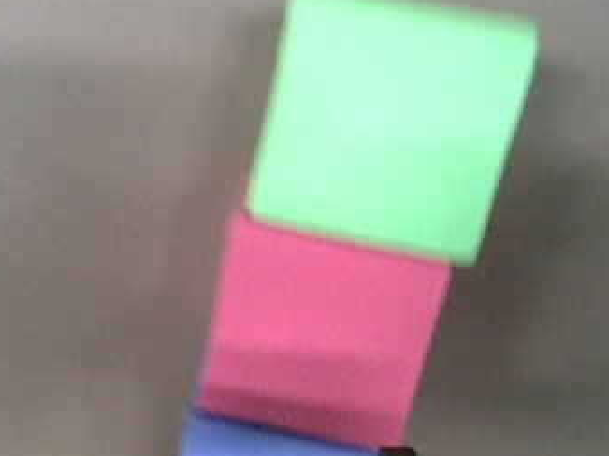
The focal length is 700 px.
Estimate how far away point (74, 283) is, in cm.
26.5
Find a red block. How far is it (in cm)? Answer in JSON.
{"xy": [325, 321], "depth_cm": 19.5}
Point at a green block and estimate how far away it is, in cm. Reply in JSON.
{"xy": [397, 92], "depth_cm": 17.1}
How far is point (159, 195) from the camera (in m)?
0.25
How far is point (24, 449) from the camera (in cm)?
29.0
